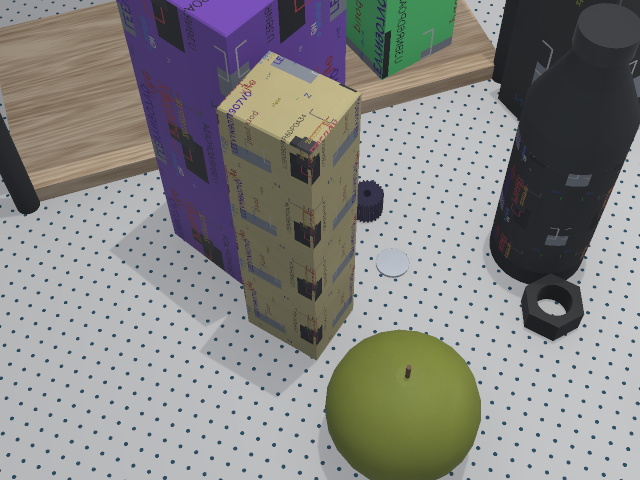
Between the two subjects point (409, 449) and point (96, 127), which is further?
point (96, 127)

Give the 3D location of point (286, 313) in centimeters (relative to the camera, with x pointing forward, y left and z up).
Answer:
(51.2, 1.9, -4.1)

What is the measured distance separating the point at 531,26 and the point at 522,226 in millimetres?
138

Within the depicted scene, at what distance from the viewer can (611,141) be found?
0.455m

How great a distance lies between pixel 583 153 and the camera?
45.8 centimetres

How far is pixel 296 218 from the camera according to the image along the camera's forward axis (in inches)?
16.75

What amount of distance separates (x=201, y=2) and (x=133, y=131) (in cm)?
24.0

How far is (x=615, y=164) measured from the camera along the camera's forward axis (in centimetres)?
47.4

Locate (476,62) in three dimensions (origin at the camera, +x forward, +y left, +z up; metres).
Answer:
(0.652, -0.111, 0.126)

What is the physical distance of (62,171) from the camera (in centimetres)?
60.1

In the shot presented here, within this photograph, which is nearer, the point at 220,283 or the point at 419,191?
the point at 220,283

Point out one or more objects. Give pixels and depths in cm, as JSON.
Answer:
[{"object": "coin", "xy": [392, 262], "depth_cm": 57.3}, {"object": "gear", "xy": [369, 201], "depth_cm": 58.0}]

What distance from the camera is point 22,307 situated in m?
0.560

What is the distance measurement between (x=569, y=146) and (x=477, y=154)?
0.167 m

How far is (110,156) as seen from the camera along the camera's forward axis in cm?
60.8

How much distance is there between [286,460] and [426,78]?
28.9 centimetres

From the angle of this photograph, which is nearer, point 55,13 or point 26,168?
point 26,168

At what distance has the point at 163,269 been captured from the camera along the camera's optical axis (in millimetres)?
574
